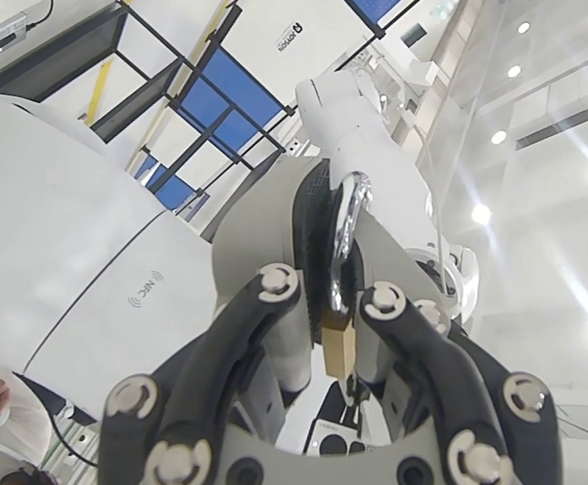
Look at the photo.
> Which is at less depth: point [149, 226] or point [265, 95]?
Point [149, 226].
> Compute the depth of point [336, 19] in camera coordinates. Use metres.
3.53m.
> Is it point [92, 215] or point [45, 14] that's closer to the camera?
Point [92, 215].
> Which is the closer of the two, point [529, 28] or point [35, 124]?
Point [35, 124].
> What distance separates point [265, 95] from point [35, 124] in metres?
4.55m.
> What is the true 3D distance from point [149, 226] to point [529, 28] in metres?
10.91m.
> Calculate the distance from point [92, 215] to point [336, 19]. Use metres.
3.76m.
